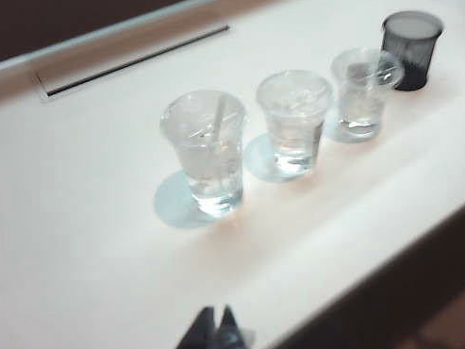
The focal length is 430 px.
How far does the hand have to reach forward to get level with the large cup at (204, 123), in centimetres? 36.6 centimetres
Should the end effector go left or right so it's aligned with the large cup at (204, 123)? Left
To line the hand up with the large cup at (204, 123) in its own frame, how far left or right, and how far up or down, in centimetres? Left: 5.5 centimetres, down: 12.2 centimetres
